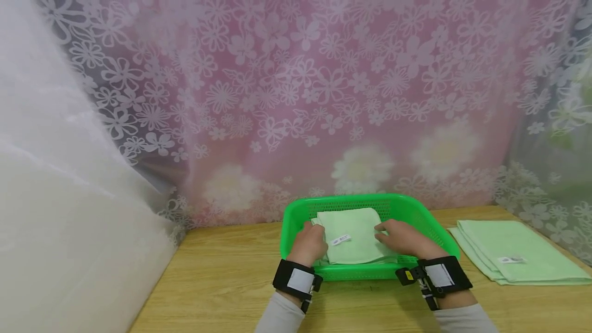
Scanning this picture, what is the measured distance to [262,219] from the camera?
729 millimetres

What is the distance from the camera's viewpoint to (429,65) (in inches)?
18.91

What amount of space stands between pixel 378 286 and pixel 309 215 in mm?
263

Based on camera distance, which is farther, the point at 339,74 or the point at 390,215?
the point at 390,215

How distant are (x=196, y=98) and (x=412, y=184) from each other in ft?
2.044

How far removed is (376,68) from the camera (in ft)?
1.571

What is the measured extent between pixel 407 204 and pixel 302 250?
36.3 cm

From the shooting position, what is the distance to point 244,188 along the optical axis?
64.8 centimetres

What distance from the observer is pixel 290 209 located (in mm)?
627

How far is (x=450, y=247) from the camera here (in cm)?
47.4

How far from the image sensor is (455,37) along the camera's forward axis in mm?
455

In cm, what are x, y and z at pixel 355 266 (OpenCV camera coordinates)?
(13.7, 23.7, 47.7)

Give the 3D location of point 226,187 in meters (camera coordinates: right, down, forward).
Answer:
(-0.193, 0.068, 0.651)

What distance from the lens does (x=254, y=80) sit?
1.590 feet

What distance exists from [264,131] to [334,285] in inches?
17.24

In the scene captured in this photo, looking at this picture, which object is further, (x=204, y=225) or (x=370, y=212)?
(x=204, y=225)

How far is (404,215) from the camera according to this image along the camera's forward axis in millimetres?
620

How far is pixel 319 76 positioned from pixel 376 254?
44.9cm

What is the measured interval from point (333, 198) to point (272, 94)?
36.8 centimetres

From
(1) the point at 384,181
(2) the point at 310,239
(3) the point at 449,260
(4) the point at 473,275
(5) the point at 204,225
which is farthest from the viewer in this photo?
(5) the point at 204,225

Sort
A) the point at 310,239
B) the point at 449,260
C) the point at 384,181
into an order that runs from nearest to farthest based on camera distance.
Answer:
1. the point at 449,260
2. the point at 310,239
3. the point at 384,181

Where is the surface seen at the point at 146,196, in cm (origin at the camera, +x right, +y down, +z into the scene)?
(-34.9, 7.9, 53.3)
